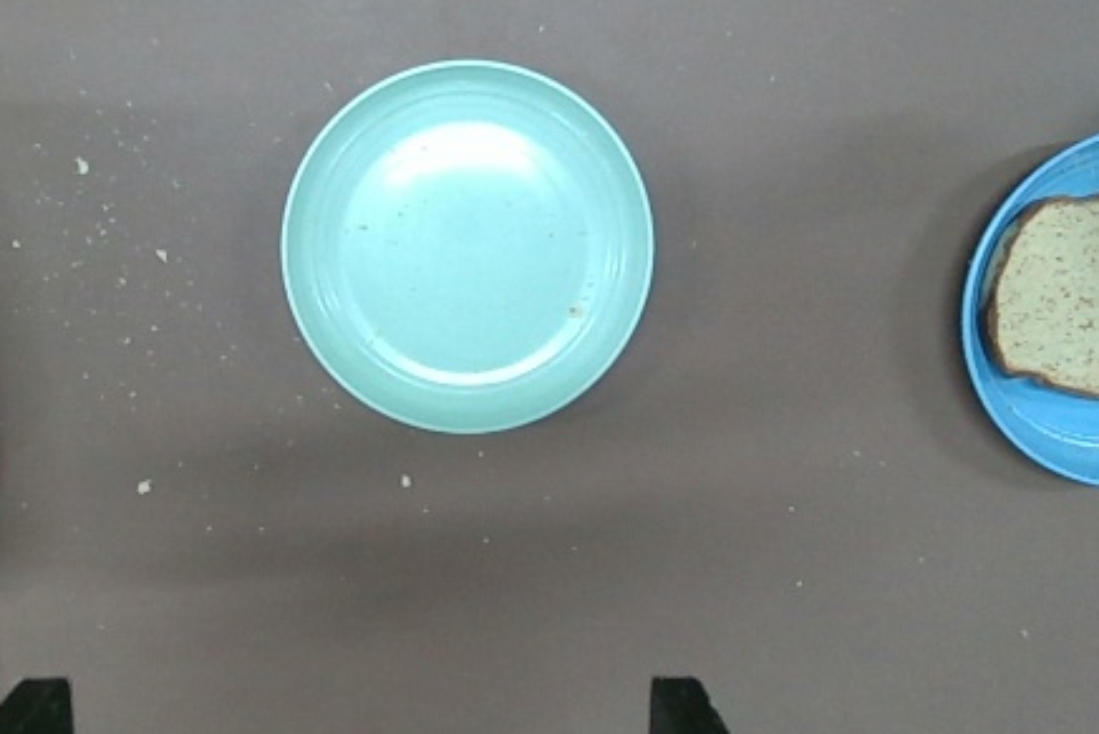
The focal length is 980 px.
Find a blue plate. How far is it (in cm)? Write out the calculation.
Location: (465, 215)
Edge pixels: (467, 61), (467, 432)
Apparent size = 432 - 61 = 371 px
Actual size: about 19.7 cm
Depth = focal length * actual size / apparent size = 980 * 19.7 / 371 = 52.0 cm
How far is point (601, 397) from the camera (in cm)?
54.9
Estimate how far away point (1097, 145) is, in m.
0.511
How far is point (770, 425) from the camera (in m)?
0.549
